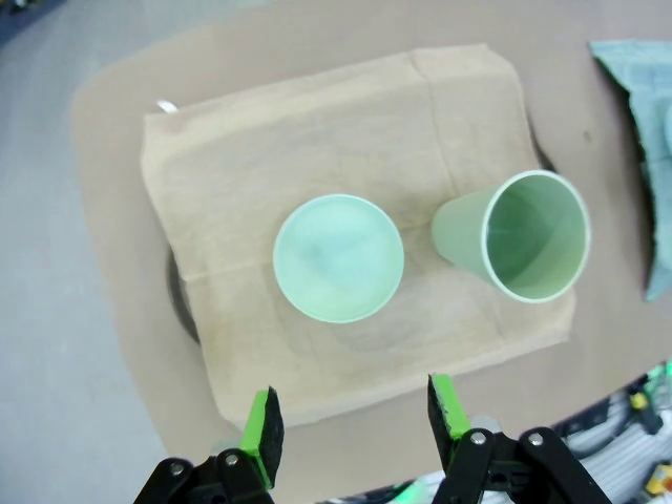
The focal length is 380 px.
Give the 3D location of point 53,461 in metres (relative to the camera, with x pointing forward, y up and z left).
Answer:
(1.057, -0.792, 1.091)

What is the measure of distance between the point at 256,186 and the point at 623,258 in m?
0.527

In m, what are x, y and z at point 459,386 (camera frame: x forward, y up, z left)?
(0.442, -0.160, -0.162)

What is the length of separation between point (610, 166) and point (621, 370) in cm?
33.1

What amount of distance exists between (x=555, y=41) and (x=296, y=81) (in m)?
0.373

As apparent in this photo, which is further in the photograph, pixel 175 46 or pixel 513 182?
pixel 175 46

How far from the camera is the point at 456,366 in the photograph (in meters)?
0.440

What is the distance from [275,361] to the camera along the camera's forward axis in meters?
0.405

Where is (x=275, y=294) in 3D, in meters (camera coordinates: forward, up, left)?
(0.398, -0.037, 0.058)

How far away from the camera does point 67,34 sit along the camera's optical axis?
36.92 inches

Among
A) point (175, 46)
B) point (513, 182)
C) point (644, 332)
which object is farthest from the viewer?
point (644, 332)

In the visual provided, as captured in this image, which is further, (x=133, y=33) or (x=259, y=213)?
(x=133, y=33)

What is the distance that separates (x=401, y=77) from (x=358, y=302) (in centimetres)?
25.5

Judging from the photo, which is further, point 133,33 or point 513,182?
point 133,33

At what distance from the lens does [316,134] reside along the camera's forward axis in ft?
1.272

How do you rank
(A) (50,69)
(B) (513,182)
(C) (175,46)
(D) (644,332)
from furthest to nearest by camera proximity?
(A) (50,69)
(D) (644,332)
(C) (175,46)
(B) (513,182)

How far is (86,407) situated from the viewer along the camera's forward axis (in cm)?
105.5

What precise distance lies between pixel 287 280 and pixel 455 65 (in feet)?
1.042

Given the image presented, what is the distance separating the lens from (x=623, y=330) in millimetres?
472

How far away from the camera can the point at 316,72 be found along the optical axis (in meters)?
0.385

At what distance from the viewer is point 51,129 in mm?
950

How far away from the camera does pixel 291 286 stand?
37.7cm

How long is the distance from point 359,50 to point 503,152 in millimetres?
206
